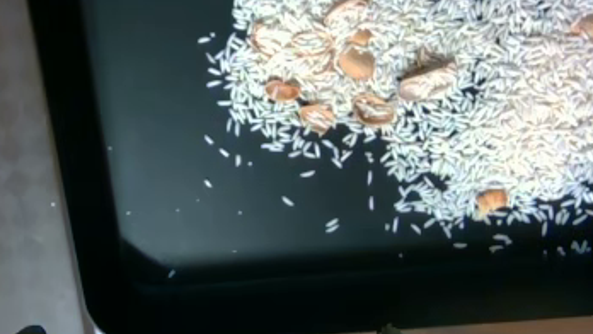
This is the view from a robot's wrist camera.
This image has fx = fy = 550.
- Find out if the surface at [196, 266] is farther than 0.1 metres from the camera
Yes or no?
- Yes.
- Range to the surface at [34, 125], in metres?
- 0.253 metres.
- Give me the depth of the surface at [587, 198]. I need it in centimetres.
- 28.1 centimetres.
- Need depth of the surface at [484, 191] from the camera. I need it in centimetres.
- 27.6 centimetres.
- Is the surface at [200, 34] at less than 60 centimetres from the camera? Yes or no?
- Yes.
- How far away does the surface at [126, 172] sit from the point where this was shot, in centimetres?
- 26.1 centimetres.
